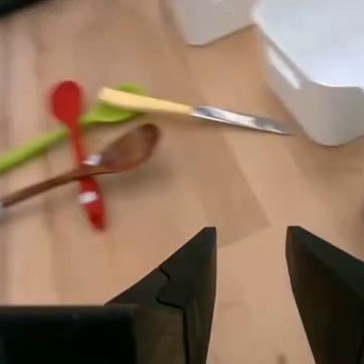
end effector tip to the red spoon @ (68, 102) distance:
345 millimetres
the wooden spoon @ (86, 172) side relative to gripper (left/right):
left
approach-axis distance from fingertips to the wooden spoon @ (86, 172):
205 millimetres
